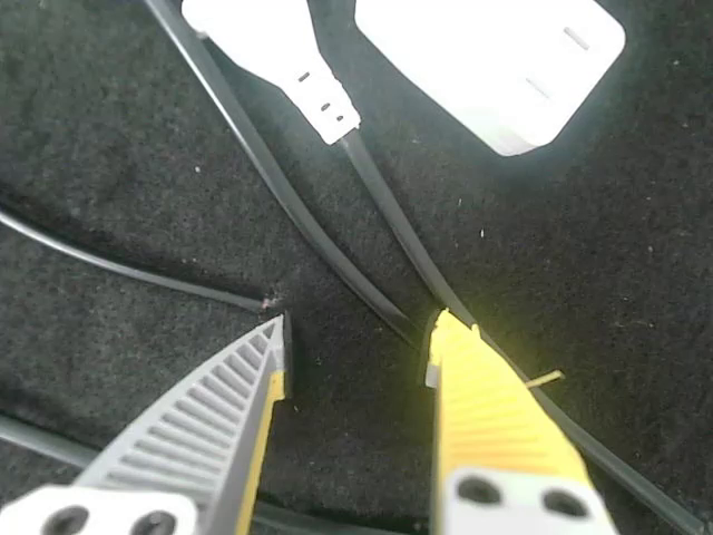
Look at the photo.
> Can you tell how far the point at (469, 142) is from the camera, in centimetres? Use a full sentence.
The camera is separated from the point at (469, 142) by 11.7 centimetres.
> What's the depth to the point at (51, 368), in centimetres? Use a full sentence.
The point at (51, 368) lies at roughly 11.6 centimetres from the camera.
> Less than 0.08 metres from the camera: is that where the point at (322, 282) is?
no
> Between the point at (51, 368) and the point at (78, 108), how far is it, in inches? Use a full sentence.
The estimated distance from the point at (51, 368) to the point at (78, 108) is 2.3 inches.
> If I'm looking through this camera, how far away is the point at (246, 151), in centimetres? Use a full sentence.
The point at (246, 151) has a depth from the camera of 11.0 centimetres.
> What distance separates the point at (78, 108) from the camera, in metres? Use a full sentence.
Along the camera's viewing axis, the point at (78, 108) is 0.107 metres out.
